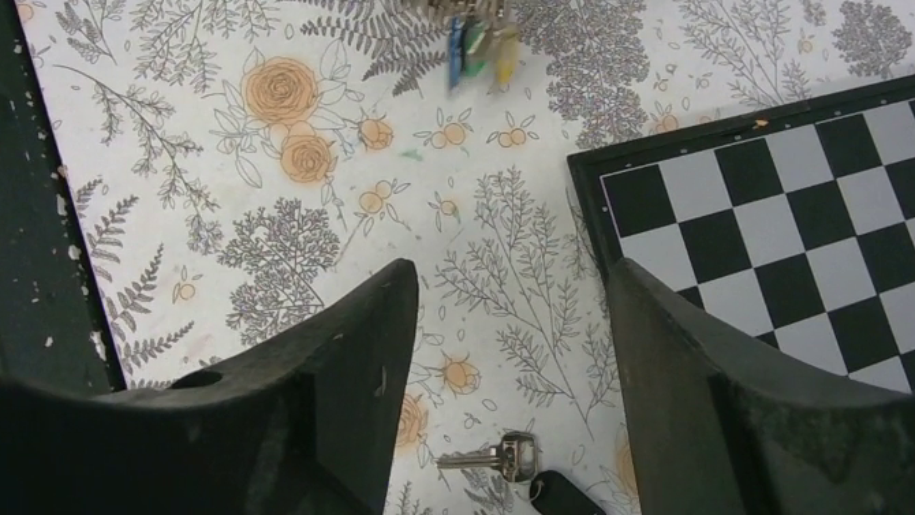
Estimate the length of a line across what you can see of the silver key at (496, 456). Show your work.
Physical size ≈ 5.0 cm
Edges: (441, 456), (537, 456)
Apparent size = 537 - 441 = 96 px
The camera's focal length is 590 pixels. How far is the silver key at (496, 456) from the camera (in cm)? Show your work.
Distance = focal length * physical size / apparent size = 590 * 5.0 / 96 = 30.7 cm
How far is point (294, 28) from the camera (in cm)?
33.4
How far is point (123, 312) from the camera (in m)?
0.291
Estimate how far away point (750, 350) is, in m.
0.087
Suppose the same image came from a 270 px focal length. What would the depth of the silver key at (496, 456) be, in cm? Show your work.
Distance = focal length * physical size / apparent size = 270 * 5.0 / 96 = 14.1 cm
